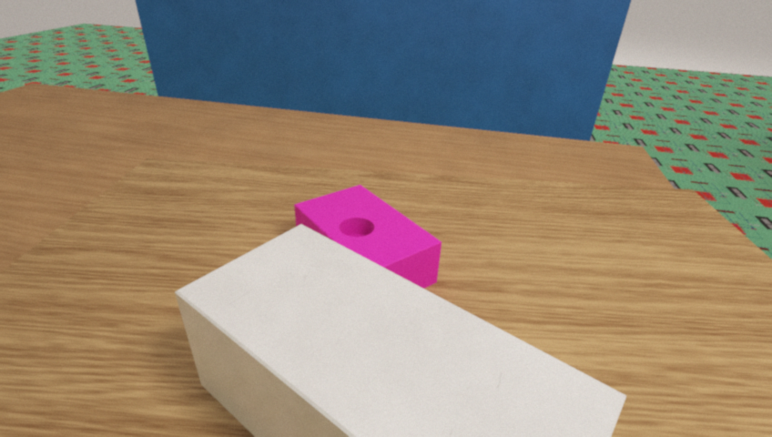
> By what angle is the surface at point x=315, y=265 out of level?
About 0 deg
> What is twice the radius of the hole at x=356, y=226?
About 2.1 cm
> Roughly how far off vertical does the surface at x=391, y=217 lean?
About 90 deg
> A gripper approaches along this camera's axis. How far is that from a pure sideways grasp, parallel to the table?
About 32 deg
